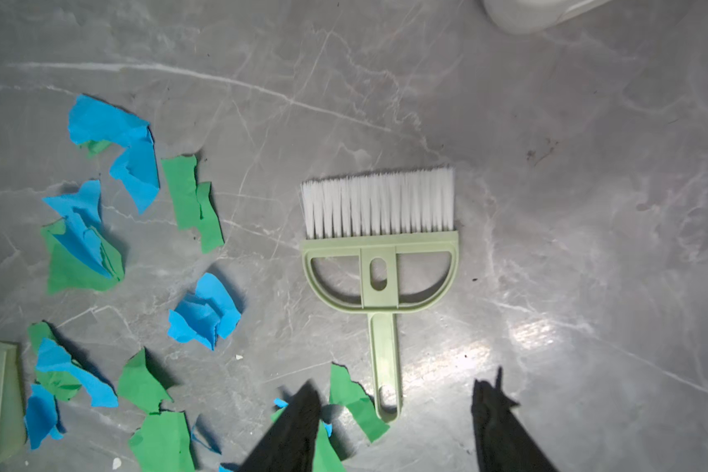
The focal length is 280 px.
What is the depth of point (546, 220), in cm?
17.2
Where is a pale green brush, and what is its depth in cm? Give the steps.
Position in the image: (377, 215)
Opposite edges: (374, 174), (392, 420)
Size in pixels = √((392 - 374)² + (420 - 174)²) = 247 px
Real size ≈ 16.5 cm
Distance = focal length · real size / size in pixels = 280 · 16.5 / 247 = 18.7 cm
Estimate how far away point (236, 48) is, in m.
0.20
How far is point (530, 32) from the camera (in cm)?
16.0
